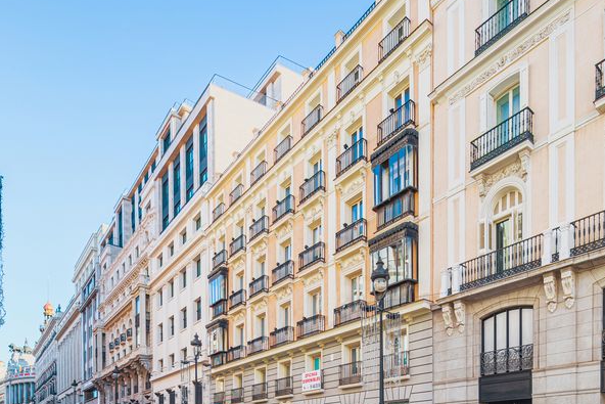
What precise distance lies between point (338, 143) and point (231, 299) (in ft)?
48.7

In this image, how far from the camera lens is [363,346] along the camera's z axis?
26.9 metres

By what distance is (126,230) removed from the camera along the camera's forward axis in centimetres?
7739

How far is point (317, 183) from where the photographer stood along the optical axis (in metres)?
32.0

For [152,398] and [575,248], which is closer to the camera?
[575,248]

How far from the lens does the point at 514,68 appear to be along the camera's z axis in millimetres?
20274

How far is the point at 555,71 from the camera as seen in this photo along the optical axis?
18.6 metres

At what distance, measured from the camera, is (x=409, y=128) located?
24.8 metres

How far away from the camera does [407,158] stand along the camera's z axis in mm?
25061

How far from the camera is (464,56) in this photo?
22782mm

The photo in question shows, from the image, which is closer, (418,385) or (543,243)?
(543,243)

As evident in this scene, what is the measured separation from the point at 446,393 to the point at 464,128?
27.4 feet

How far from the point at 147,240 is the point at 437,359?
45.4m

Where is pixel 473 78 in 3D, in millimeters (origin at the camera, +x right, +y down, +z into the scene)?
(5444, -3934, 22038)

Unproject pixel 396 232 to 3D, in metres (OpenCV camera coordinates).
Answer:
(3.34, 1.10, 24.97)

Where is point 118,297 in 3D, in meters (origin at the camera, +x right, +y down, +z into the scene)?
(-19.07, 9.84, 74.12)

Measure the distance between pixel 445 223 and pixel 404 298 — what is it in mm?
3286

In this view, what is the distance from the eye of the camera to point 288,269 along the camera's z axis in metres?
34.1

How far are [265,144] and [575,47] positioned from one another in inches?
906

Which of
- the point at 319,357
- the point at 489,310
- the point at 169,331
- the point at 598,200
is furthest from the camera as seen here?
the point at 169,331

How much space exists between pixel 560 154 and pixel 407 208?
7.39 metres

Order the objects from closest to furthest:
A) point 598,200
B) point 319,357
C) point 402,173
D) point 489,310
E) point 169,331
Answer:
1. point 598,200
2. point 489,310
3. point 402,173
4. point 319,357
5. point 169,331

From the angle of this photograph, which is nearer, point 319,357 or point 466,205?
point 466,205
